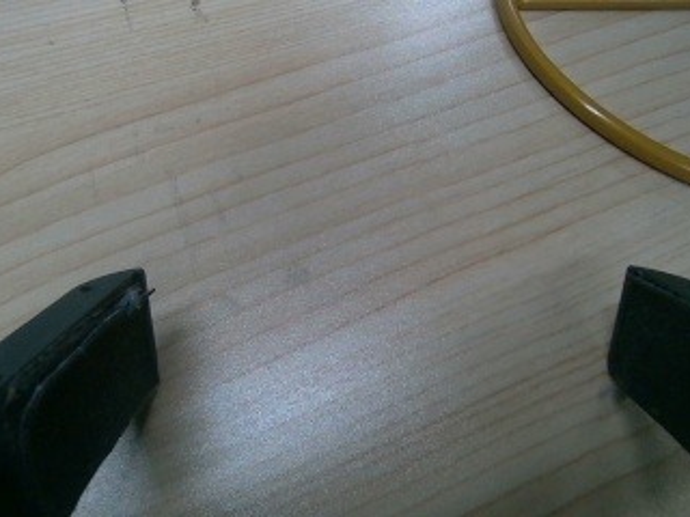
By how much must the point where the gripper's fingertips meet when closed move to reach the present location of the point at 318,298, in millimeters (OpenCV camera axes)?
(-13, 2, 2)

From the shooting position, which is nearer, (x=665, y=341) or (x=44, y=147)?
(x=665, y=341)

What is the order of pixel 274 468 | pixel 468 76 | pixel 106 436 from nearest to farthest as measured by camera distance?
pixel 106 436 < pixel 274 468 < pixel 468 76

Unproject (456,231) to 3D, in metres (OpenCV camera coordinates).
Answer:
(0.029, -0.007, 0.125)

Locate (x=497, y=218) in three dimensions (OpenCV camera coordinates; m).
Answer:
(0.041, -0.011, 0.128)

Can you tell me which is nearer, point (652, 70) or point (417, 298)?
point (417, 298)

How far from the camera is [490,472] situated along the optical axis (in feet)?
0.334

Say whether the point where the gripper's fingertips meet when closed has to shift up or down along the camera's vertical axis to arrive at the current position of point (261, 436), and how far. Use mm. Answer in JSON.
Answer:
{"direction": "down", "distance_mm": 32}

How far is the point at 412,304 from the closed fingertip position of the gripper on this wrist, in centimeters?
1.1

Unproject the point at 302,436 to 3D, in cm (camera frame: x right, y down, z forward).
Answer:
(-0.9, 3.9, 10.3)

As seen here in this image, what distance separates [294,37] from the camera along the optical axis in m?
0.151

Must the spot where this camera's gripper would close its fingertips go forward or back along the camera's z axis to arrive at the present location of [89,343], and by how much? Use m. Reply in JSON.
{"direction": "back", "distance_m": 0.047}

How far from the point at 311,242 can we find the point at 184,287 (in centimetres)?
3.4

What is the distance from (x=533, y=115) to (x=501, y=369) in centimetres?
7.9

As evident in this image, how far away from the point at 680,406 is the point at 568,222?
0.061 metres

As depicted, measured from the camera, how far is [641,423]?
108 millimetres

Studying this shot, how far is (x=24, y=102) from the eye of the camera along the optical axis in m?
0.134

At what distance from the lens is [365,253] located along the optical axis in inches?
4.78

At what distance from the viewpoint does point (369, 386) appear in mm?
108

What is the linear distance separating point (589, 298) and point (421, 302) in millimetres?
43

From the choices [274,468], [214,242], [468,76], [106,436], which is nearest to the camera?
[106,436]

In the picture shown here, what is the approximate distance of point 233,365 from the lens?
0.354 ft

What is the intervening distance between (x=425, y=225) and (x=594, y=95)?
0.074 m

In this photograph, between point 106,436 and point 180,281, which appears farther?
point 180,281

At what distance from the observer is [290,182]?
0.129 m

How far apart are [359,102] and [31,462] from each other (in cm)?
12.0

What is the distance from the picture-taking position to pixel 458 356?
0.367 feet
